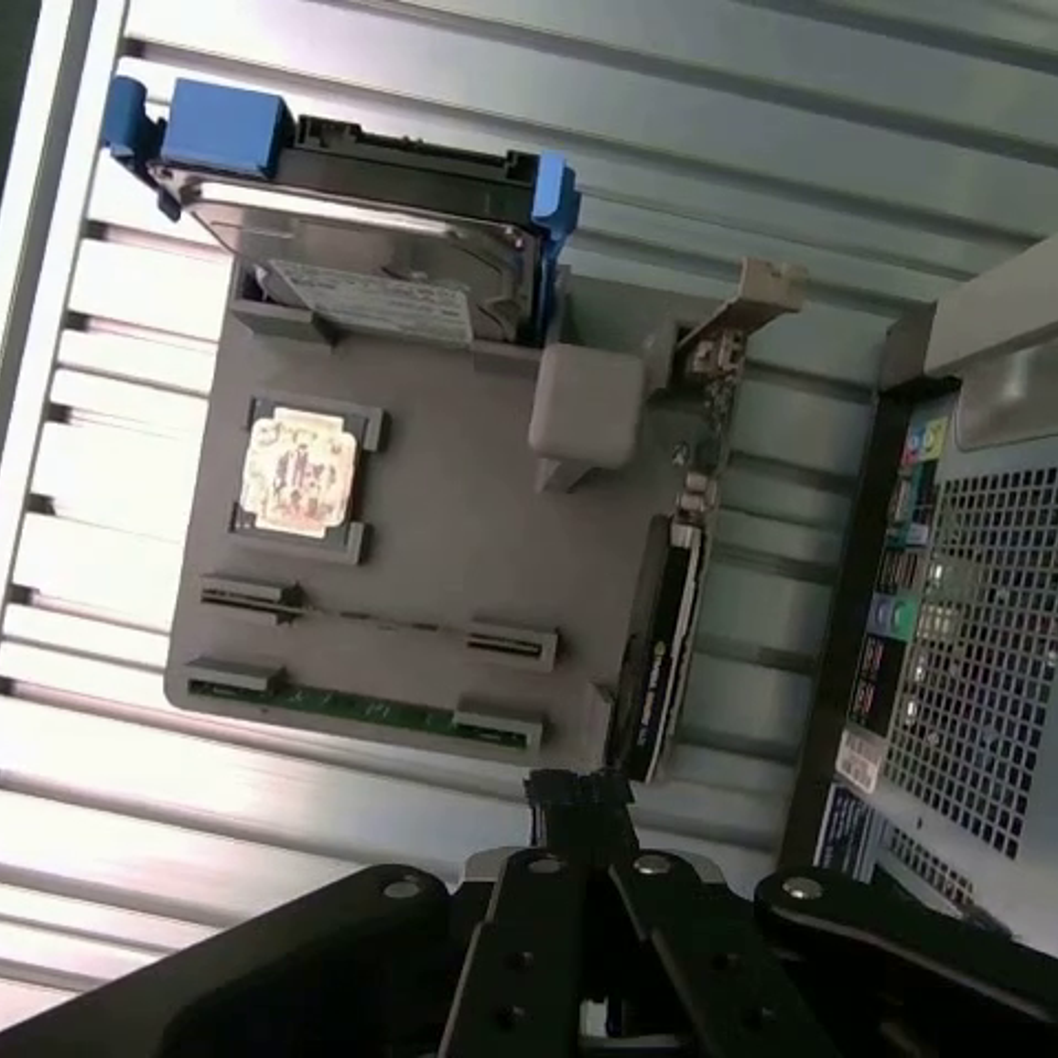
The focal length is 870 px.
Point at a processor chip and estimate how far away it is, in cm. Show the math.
Pixel: (300, 457)
Edge pixels: (289, 531), (309, 412)
Size in pixels = √((309 - 289)² + (531 - 412)²) = 121 px
Actual size ≈ 4.9 cm
Depth = focal length · actual size / size in pixels = 870 · 4.9 / 121 = 35.2 cm
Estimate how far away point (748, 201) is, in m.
0.375
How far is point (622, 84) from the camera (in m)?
0.374
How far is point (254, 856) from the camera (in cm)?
37.3
